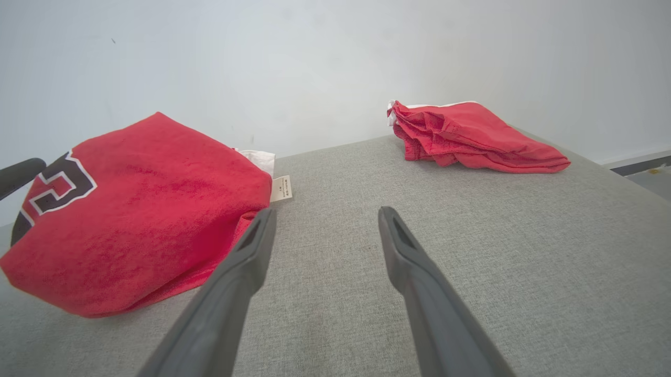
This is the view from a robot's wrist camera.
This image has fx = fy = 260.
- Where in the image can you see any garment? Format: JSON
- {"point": [142, 209]}
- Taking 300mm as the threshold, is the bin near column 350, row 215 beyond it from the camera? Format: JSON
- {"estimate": null}
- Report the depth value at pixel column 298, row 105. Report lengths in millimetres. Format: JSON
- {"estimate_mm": 548}
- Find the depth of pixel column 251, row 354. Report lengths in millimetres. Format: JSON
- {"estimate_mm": 163}
